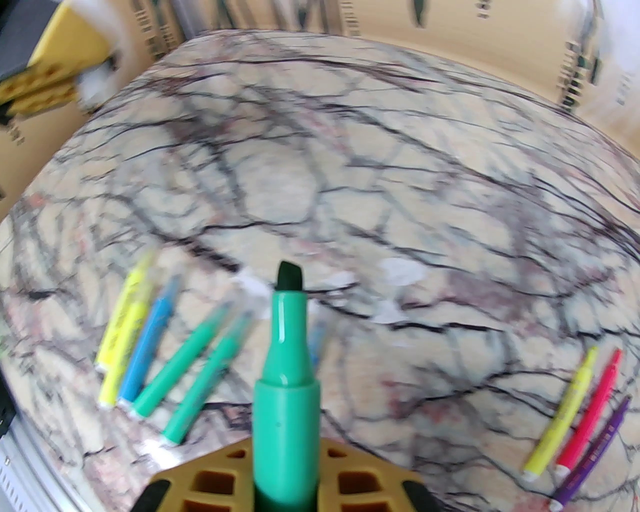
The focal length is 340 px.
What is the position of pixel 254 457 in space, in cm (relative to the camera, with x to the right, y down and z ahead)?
(-0.7, 4.4, 6.5)

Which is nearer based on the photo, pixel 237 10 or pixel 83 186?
pixel 83 186

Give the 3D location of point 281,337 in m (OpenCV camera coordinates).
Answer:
(-0.001, 0.016, 0.068)

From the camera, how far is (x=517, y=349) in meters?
0.199

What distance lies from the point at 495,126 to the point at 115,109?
58.8 centimetres

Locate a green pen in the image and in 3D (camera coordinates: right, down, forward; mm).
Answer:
(285, 380), at (-1, 24, 64)

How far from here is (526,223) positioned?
0.246 metres

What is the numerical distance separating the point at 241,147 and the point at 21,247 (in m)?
0.352

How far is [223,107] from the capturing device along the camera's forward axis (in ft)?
1.331

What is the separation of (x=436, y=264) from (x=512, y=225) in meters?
0.091

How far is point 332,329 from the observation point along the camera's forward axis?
23.9 cm

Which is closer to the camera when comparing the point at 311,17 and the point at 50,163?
the point at 50,163

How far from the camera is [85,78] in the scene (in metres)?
0.119

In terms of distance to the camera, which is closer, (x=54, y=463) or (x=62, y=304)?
(x=54, y=463)

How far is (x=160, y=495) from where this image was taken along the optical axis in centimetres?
5.0

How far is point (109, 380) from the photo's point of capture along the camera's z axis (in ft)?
0.763

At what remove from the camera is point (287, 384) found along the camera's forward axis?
0.064 metres

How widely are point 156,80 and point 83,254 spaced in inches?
14.39
